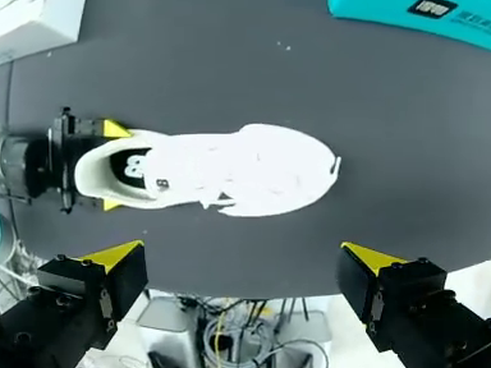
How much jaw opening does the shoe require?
7.5 centimetres
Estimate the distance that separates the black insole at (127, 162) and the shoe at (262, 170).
17.1 centimetres
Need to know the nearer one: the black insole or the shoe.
The shoe
